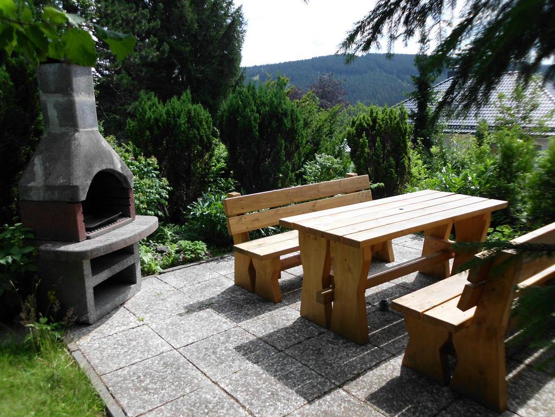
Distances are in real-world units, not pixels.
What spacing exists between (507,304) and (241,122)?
496cm

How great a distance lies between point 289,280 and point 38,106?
10.4 feet

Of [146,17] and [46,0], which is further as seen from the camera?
[146,17]

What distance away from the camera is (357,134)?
8531mm

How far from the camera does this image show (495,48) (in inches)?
41.9

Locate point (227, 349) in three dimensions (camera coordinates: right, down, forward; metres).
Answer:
(-0.39, 1.09, 3.33)

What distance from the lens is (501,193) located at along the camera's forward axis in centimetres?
643

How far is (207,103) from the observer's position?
25.5 meters

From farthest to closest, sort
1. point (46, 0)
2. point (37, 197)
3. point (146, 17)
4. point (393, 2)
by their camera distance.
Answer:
point (146, 17) → point (46, 0) → point (37, 197) → point (393, 2)

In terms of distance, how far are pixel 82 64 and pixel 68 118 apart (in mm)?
2667

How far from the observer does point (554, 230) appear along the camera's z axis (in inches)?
99.2

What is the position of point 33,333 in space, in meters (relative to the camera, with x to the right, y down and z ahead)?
(-1.90, 0.97, 3.35)

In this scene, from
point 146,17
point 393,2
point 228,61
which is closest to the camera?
point 393,2

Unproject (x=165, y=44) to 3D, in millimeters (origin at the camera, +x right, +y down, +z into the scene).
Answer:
(-5810, -8482, 22297)

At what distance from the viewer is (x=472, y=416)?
8.32 ft

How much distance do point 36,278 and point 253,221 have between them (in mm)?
2049

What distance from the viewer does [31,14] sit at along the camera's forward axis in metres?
1.30

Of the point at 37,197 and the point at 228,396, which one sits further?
the point at 37,197

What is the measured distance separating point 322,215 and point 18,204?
303 centimetres

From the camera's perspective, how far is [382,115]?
8398 mm

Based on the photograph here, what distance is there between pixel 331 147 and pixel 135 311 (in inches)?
239

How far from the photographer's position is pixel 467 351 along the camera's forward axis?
107 inches

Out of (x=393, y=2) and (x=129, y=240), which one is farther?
(x=129, y=240)
